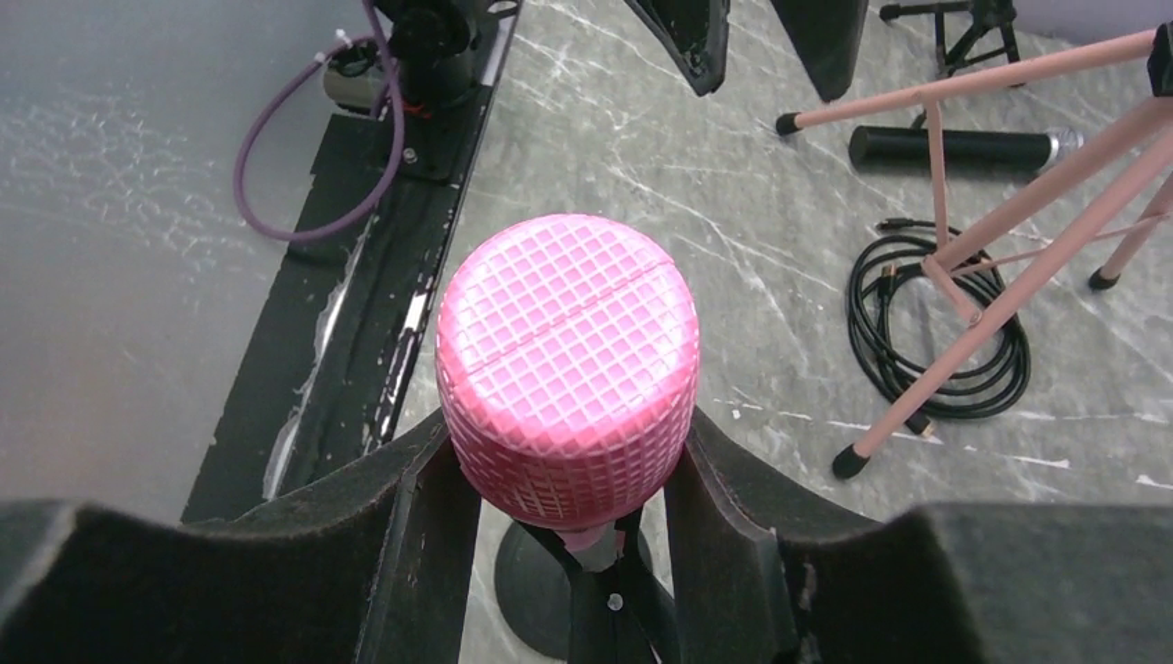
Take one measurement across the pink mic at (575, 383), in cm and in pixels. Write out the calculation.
Physical size ≈ 4.0 cm
Opposite edges: (437, 383), (696, 383)
Size in pixels = 696 − 437 = 259 px
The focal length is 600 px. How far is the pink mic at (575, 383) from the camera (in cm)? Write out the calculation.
Distance from the camera = focal length × physical size / size in pixels = 600 × 4.0 / 259 = 9.3 cm
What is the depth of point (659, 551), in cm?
43.4
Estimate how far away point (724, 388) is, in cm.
48.5
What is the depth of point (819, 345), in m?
0.509
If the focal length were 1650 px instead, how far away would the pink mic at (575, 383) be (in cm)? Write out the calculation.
Distance from the camera = focal length × physical size / size in pixels = 1650 × 4.0 / 259 = 25.5 cm
